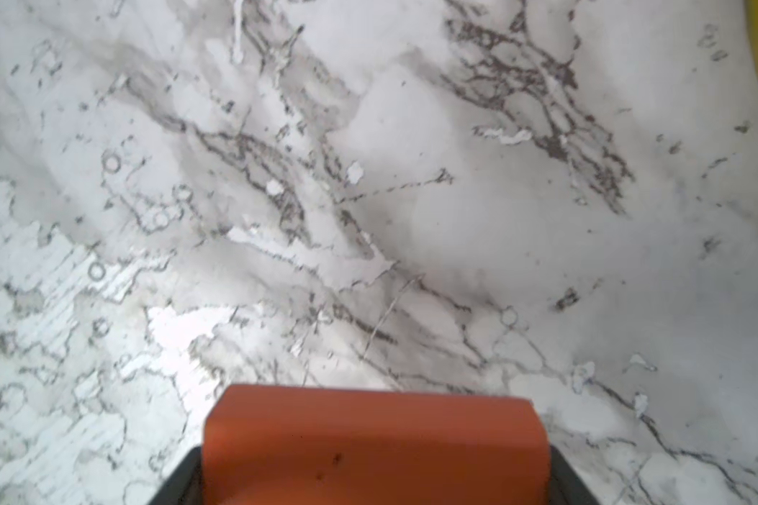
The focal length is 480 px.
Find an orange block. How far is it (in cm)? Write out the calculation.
Pixel: (370, 490)
Endpoints: (203, 483), (546, 500)
Size in pixels = sqrt((546 - 203)^2 + (500 - 483)^2) = 343 px
Actual size: about 5.9 cm
Distance from the camera = focal length * actual size / size in pixels = 480 * 5.9 / 343 = 8.3 cm
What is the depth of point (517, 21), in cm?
13.3
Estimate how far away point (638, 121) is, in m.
0.13
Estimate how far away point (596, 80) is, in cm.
13.3
